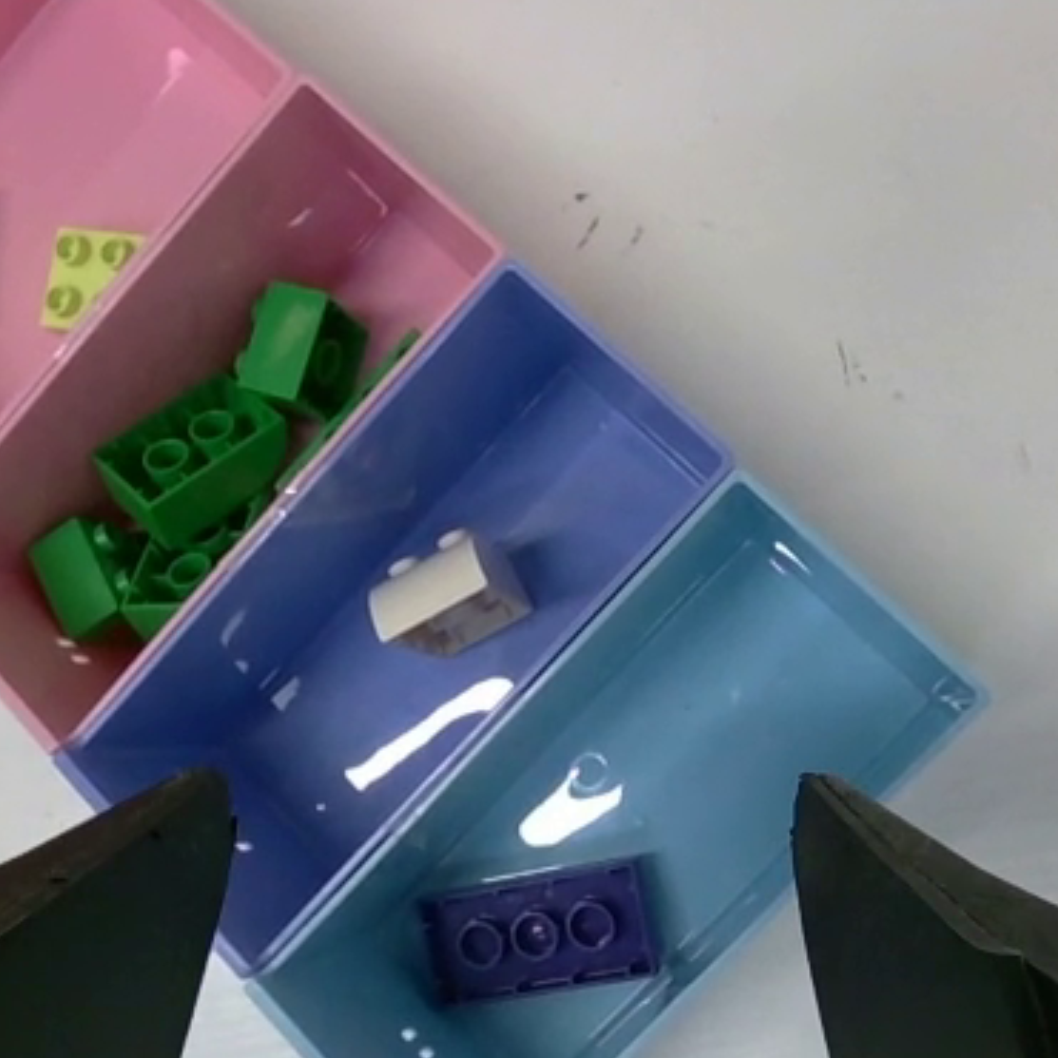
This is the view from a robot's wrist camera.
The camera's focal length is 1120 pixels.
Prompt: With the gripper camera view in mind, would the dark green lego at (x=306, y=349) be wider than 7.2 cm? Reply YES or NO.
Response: NO

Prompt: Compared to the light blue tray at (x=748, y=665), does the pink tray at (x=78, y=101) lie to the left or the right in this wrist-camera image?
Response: left

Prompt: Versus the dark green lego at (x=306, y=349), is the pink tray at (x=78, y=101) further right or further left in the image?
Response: left

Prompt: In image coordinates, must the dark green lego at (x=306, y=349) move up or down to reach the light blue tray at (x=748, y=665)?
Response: down

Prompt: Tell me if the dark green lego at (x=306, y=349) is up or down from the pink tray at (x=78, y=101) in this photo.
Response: down

